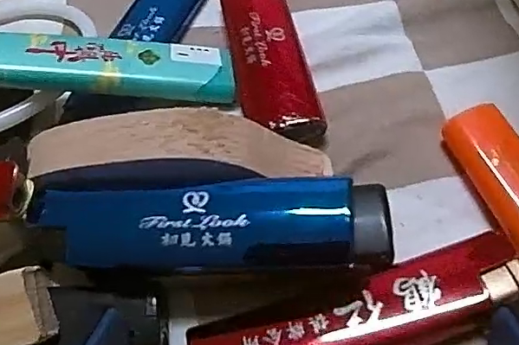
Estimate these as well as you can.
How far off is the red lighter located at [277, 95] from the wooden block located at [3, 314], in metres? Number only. 0.093
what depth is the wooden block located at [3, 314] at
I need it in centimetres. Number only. 10.5
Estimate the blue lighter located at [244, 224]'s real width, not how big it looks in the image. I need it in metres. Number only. 0.020
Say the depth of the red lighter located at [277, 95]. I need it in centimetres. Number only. 15.0
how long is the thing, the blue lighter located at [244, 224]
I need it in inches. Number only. 3.1
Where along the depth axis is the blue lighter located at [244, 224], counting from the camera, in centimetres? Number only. 11.6
